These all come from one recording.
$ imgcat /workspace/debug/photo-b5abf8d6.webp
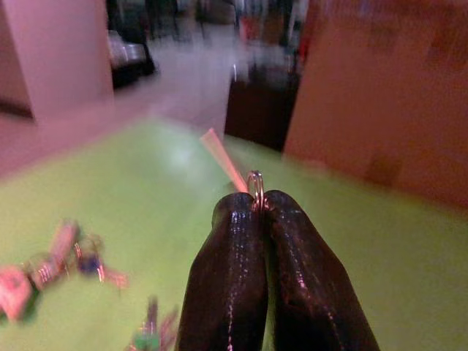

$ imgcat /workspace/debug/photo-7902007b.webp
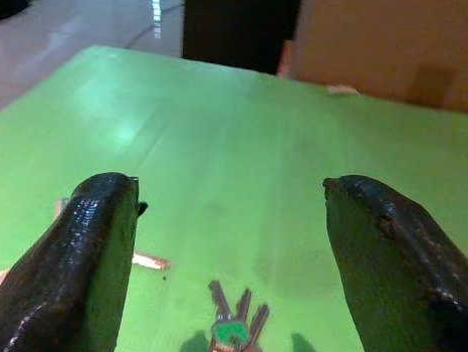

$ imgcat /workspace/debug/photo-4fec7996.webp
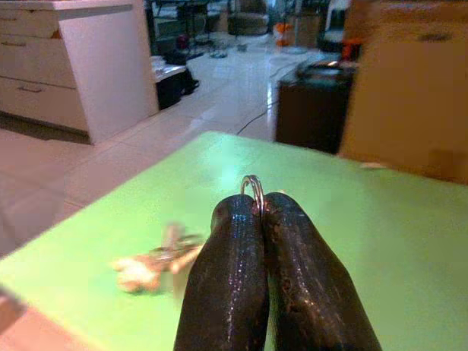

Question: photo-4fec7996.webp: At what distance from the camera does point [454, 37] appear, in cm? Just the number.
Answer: 41.2

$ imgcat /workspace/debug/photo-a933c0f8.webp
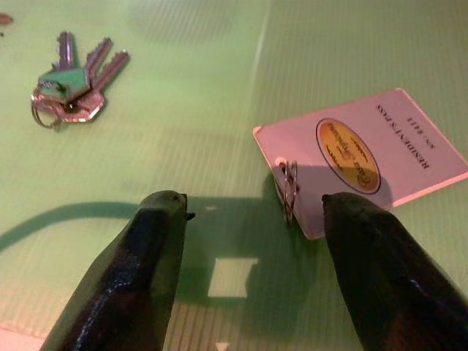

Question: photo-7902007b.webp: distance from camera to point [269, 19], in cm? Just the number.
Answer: 83.8

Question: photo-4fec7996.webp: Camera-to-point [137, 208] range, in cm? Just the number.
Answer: 42.2

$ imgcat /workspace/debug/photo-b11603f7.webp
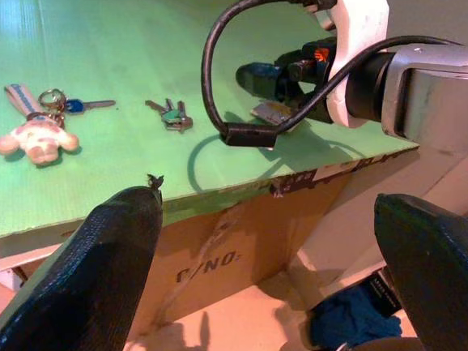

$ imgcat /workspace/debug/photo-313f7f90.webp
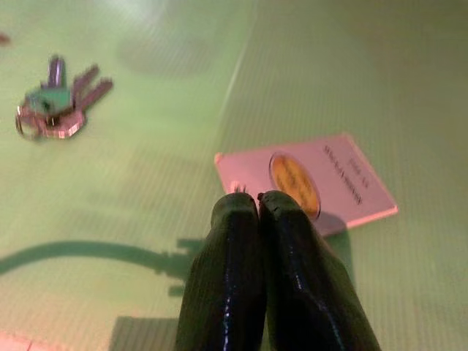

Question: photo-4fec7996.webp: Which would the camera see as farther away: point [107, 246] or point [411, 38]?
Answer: point [411, 38]

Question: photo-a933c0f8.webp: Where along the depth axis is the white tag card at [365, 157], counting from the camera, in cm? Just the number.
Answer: 12.3

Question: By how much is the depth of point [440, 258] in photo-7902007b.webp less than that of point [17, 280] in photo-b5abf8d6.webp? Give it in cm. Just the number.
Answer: 15.8

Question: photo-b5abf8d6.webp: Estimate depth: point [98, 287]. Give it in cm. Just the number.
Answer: 25.1

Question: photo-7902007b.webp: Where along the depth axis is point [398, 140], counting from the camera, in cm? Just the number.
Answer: 44.1

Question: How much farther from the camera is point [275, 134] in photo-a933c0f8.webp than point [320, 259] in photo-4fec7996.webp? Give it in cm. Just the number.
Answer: 6.0

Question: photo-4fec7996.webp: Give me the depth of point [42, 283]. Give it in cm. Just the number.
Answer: 31.1

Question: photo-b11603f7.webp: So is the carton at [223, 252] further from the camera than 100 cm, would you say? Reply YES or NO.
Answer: NO

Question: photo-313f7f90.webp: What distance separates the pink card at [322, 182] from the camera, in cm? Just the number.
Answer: 14.0

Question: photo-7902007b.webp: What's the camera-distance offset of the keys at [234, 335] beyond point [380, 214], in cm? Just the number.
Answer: 15.8

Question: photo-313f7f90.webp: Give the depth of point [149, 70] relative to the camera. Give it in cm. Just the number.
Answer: 16.9

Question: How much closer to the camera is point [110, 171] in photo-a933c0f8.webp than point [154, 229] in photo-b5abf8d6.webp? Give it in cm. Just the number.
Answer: 19.8

